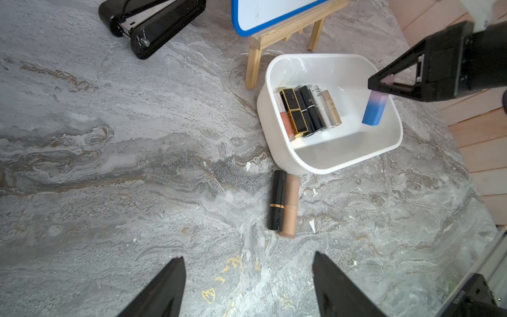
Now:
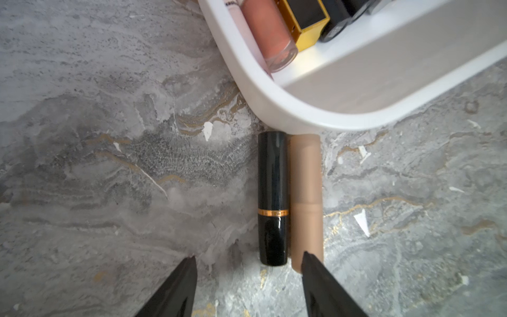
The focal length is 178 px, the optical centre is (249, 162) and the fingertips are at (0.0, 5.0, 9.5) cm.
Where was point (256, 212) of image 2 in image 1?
[266, 210]
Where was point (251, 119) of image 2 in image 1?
[268, 165]
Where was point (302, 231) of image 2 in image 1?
[289, 218]
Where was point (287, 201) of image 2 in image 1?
[284, 203]
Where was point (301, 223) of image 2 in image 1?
[289, 215]
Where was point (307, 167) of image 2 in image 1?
[293, 190]
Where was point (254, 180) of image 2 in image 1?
[266, 194]
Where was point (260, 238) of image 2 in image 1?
[269, 221]
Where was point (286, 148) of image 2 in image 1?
[285, 179]
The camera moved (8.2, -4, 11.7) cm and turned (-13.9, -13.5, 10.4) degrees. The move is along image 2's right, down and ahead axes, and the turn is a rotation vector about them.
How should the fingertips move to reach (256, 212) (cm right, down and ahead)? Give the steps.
Same point in image 1: (266, 210)
Lens distortion: small
Without the rotation = (266, 210) rotated by (13.9, 13.5, -10.4) degrees = (314, 159)
Shift in x = 314 - 256 = 58 px
Pixels from centre = 314 - 249 = 65 px
Depth = (focal length * move right - pixels from centre * move ahead) / shift = (178 * 8.2 - 65 * 11.7) / 58 = (1459.6 - 760.5) / 58 = 699.1 / 58 = 12.1 cm
Right of the camera: about 0.5 cm
Down from the camera: about 3.2 cm
From the fingertips = (right, down, depth) - fingertips = (0.5, 3.2, 12.1) - (0.0, 5.0, 9.5) = (0.5, -1.8, 2.6) cm
Is that point where the fingertips would close? no
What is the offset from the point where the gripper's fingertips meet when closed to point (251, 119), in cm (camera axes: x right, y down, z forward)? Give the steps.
Same point in image 1: (268, 165)
Lens distortion: small
Without the rotation = (268, 165) rotated by (13.9, 13.5, -10.4) degrees = (310, 112)
Shift in x = 310 - 251 = 59 px
Pixels from centre = 310 - 249 = 61 px
Depth = (focal length * move right - pixels from centre * move ahead) / shift = (178 * 8.2 - 61 * 11.7) / 59 = (1459.6 - 713.7) / 59 = 745.9 / 59 = 12.6 cm
Right of the camera: about 0.2 cm
Down from the camera: about -2.8 cm
From the fingertips = (right, down, depth) - fingertips = (0.2, -2.8, 12.6) - (0.0, 5.0, 9.5) = (0.2, -7.8, 3.1) cm
Is that point where the fingertips would close? no
